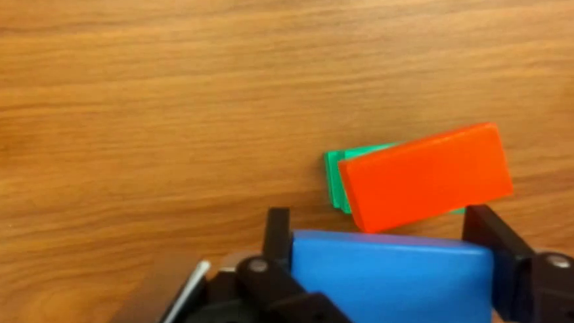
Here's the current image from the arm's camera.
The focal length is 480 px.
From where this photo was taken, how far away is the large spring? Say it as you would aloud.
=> large spring not visible
Let me check the distance from point 43,119 to the orange block at 425,176. Say it as you would aloud.
=> twenty-one centimetres
Tell me the distance between the blue block at 393,288 and point 544,173. Say it as you would aloud.
=> eighteen centimetres
